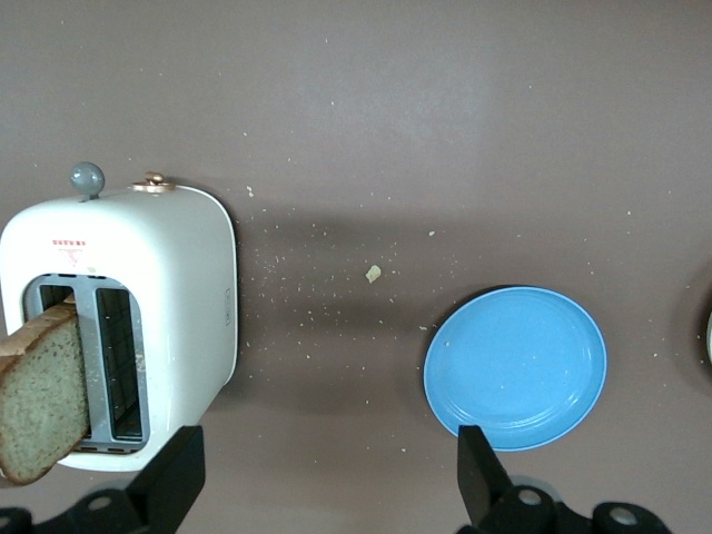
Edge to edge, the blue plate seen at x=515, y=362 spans 20 cm.
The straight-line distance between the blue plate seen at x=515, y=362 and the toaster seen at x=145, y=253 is 39 cm.
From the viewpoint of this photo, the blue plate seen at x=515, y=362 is 48 cm away.
